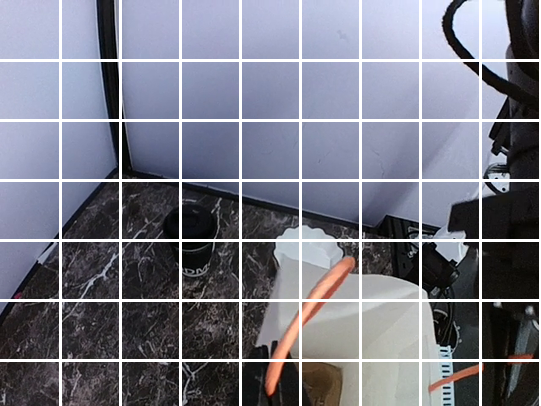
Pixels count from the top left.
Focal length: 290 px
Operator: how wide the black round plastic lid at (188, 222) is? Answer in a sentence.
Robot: I'd estimate 8.4 centimetres.
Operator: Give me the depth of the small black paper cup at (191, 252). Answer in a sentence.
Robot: It's about 43.9 centimetres away.
